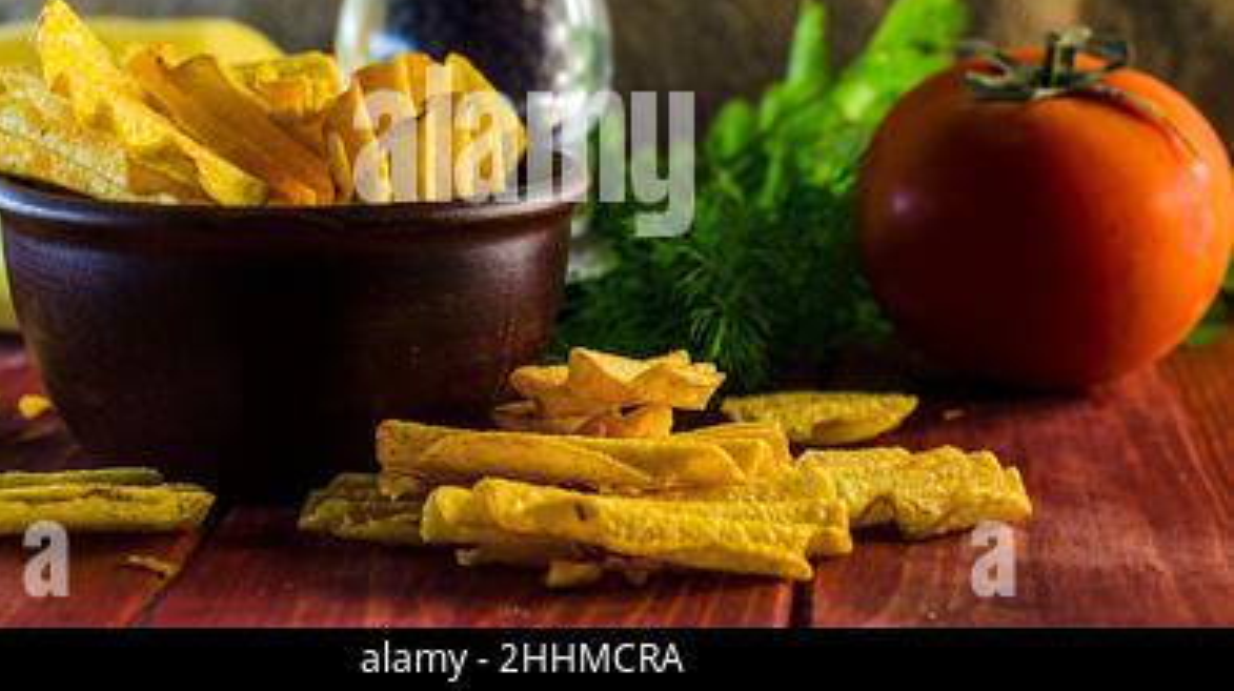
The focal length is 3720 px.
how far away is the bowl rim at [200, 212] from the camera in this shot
about 71 centimeters

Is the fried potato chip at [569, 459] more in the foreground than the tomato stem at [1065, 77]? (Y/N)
Y

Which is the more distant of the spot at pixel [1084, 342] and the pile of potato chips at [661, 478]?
the spot at pixel [1084, 342]

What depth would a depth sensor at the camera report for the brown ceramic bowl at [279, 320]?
about 72 centimeters

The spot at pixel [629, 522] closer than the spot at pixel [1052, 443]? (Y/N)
Y

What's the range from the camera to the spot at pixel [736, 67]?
about 117 centimeters

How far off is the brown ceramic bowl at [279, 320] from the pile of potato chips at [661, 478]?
about 8 centimeters

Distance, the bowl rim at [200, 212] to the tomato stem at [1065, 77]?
about 23 centimeters

